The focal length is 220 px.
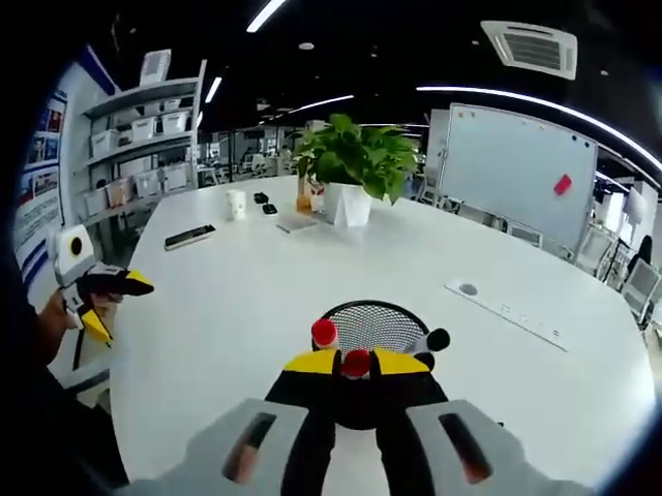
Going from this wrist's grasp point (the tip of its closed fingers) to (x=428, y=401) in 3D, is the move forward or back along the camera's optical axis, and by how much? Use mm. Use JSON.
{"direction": "back", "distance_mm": 64}

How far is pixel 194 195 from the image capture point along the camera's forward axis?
1070mm

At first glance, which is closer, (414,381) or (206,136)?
(414,381)

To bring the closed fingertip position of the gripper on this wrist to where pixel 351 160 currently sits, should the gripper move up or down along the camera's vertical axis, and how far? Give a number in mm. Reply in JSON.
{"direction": "up", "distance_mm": 286}

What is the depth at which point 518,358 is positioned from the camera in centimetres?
21.7

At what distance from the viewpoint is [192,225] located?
0.610m

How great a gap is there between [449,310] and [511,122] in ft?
3.654

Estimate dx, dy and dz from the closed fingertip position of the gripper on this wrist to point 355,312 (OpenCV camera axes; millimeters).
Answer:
(-4, -5, 53)

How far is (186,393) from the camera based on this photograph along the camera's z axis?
0.155 m

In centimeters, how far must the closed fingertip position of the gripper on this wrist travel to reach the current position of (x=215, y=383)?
19.0

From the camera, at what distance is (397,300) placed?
1.142 feet

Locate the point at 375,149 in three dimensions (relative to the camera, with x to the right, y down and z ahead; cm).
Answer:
(7.3, -25.8, 49.4)

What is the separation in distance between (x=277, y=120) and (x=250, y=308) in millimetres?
5860

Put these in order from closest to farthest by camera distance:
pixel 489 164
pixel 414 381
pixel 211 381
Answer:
pixel 414 381
pixel 211 381
pixel 489 164

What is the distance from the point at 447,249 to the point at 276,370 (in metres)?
0.509

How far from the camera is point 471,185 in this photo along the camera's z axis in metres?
1.035

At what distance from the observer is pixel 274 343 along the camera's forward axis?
0.818ft

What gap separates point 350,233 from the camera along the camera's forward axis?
60.2 cm

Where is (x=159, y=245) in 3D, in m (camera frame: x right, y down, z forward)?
(-0.549, -0.023, 0.464)

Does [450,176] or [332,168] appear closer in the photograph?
[332,168]

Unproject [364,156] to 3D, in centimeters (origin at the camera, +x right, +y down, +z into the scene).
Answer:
(4.5, -24.1, 50.4)

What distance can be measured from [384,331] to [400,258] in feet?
1.062

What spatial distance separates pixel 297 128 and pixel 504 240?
18.284ft

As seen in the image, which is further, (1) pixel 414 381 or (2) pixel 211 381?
(2) pixel 211 381

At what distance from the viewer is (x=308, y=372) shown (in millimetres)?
83

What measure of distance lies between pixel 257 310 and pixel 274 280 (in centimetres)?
8.4

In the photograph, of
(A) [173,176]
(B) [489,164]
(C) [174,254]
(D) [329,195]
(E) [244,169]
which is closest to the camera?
(C) [174,254]
